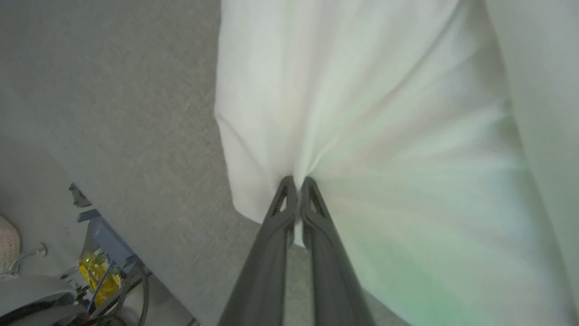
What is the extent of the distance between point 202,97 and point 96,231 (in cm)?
26.8

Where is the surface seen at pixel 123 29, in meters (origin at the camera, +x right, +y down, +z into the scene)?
(-0.081, -0.064, 0.105)

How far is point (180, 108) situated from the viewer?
0.11 m

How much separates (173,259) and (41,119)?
12.6cm

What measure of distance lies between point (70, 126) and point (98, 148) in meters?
0.03

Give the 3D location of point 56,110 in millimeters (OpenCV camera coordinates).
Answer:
(-144, -31, 132)

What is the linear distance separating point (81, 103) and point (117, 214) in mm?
68

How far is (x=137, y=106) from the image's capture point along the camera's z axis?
4.48 inches

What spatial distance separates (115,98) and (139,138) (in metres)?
0.02

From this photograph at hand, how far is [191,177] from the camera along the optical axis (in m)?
0.12

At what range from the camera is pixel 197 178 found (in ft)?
0.39

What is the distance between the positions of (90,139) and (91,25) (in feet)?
0.20

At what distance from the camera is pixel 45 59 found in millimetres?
121

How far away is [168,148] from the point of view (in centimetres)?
11.9

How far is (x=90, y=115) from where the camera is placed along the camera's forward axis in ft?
0.41

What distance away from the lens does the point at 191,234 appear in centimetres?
12.5

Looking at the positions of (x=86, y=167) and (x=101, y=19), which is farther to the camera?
(x=86, y=167)

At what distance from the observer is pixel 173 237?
12.9 centimetres

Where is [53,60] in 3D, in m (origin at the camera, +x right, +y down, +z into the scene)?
(-0.135, -0.058, 0.120)

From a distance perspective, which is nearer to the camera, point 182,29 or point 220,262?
point 182,29

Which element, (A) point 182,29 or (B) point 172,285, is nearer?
(A) point 182,29
